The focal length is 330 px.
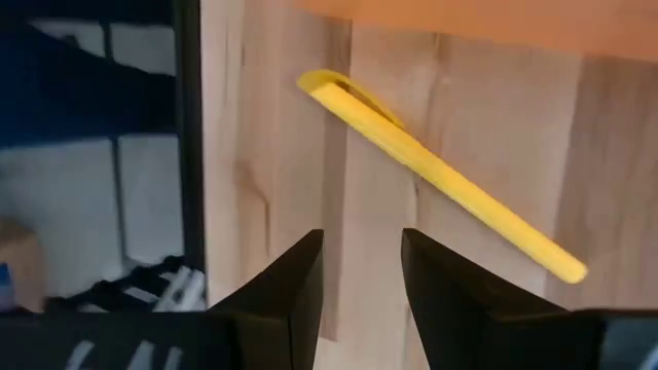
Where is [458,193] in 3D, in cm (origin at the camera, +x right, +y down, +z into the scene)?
(4.9, 0.3, 13.4)

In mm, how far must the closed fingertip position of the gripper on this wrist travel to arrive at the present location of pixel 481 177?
57

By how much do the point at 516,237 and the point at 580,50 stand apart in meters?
0.069

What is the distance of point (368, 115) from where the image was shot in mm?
146

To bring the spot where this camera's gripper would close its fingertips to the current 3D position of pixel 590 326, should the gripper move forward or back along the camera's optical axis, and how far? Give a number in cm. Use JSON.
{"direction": "back", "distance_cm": 7.1}

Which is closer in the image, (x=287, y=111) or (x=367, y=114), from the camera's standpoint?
(x=367, y=114)

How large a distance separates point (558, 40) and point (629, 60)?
2.2 centimetres

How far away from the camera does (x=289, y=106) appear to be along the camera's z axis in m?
0.170

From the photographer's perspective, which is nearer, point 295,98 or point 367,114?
point 367,114

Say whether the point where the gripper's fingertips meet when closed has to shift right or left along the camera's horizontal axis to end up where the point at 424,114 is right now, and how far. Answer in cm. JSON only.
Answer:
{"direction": "right", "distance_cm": 2.6}

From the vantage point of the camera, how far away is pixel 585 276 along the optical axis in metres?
0.122

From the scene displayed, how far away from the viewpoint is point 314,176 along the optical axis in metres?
0.169

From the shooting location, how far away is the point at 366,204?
158 millimetres

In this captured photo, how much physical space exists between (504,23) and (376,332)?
14.6cm

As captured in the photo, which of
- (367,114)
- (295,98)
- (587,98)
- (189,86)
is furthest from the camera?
(189,86)

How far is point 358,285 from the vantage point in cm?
16.6

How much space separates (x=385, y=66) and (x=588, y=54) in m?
0.073

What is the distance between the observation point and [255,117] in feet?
0.592

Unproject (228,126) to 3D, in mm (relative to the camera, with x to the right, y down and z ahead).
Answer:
(-61, -34, 190)

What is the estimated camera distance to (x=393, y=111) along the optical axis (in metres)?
0.146

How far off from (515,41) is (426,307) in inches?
4.00

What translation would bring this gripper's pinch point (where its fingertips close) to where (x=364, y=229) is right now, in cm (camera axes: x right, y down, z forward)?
(0.3, 0.2, 5.1)

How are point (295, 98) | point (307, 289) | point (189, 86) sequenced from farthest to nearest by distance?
1. point (189, 86)
2. point (295, 98)
3. point (307, 289)

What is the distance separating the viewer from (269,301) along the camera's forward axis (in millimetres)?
61

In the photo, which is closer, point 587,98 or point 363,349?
point 587,98

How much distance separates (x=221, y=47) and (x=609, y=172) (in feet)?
0.614

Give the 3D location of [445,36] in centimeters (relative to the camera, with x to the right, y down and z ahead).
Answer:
(4.3, -5.9, 13.2)
